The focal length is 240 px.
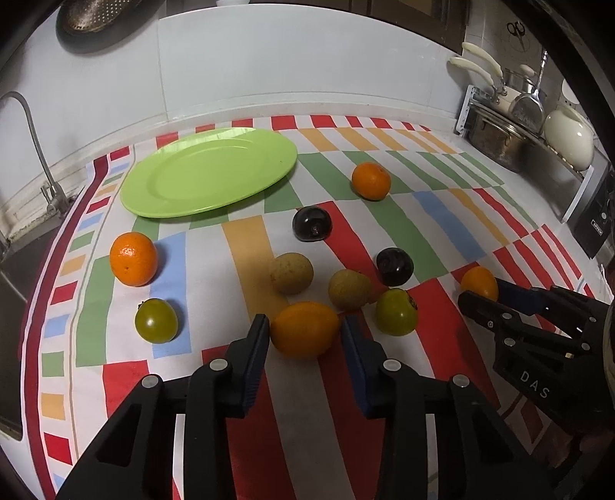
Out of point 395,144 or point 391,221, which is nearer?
point 391,221

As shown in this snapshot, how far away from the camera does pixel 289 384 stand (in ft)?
0.383

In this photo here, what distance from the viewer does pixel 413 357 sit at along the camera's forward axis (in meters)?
0.127

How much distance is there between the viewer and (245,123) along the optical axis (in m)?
0.348

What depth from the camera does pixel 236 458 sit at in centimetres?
8.6

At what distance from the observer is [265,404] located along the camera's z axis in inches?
4.28

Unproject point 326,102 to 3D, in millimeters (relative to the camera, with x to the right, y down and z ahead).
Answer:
(41, -302, 375)

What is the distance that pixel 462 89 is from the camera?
413mm

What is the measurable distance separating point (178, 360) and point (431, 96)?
0.690 meters

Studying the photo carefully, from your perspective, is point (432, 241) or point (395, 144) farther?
point (395, 144)

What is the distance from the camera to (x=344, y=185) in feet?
0.798

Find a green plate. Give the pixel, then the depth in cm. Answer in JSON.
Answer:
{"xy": [209, 171], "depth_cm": 24.9}

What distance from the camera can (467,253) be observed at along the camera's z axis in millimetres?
188

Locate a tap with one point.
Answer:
[42, 153]

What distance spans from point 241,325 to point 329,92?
0.446 meters

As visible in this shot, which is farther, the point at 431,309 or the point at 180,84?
the point at 180,84

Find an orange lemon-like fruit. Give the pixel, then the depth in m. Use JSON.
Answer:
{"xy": [304, 329], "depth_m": 0.111}

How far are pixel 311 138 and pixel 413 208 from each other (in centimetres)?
20.0

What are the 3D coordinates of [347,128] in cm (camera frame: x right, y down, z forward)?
(8.0, -24.5, 38.2)
